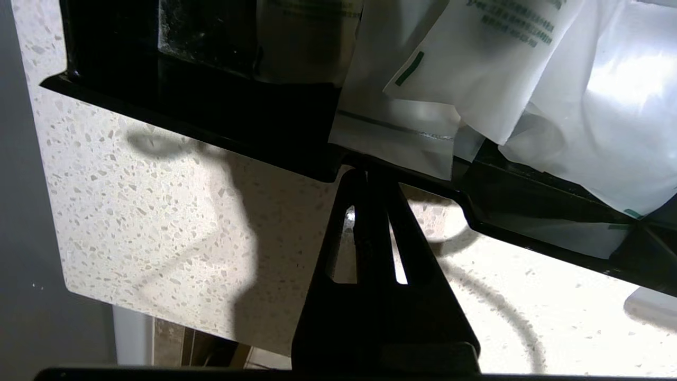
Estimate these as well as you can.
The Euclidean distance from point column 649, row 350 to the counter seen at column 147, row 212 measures 298 mm.
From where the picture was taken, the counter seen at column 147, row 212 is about 188 mm away.
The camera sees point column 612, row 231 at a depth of 128 mm.
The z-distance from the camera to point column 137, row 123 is 158 mm.
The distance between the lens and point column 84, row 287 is 233 mm.
